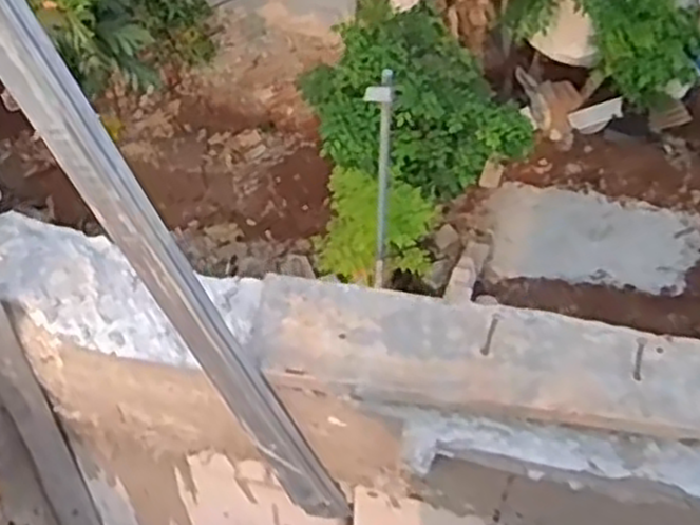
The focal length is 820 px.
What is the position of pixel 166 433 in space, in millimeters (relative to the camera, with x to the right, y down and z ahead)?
(-149, 138, 665)

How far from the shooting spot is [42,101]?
367 mm

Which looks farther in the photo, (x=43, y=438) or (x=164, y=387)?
(x=43, y=438)

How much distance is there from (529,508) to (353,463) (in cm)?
12.7

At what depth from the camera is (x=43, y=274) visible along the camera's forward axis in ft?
1.998

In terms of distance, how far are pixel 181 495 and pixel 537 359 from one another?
0.372 m

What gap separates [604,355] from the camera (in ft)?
1.821

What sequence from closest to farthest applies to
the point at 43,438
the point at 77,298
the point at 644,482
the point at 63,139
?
the point at 63,139 → the point at 644,482 → the point at 77,298 → the point at 43,438

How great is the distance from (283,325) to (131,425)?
0.186 metres

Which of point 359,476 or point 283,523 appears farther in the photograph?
point 283,523

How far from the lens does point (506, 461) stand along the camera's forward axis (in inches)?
21.51

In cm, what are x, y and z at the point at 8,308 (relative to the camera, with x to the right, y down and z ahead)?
(-25.4, 3.5, 60.0)

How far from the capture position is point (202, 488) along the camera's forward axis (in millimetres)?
732

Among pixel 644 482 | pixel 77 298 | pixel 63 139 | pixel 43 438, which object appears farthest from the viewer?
pixel 43 438

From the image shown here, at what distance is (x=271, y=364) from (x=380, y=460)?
120 millimetres

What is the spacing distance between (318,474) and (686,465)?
257 mm

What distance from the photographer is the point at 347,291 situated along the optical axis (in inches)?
23.31

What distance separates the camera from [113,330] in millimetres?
587

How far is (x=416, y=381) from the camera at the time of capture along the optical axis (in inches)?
21.49

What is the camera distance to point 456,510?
0.628 metres

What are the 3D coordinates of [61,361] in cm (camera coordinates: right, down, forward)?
(-21.7, 7.5, 61.1)

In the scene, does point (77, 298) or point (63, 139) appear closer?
point (63, 139)

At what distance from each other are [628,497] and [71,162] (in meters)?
0.397
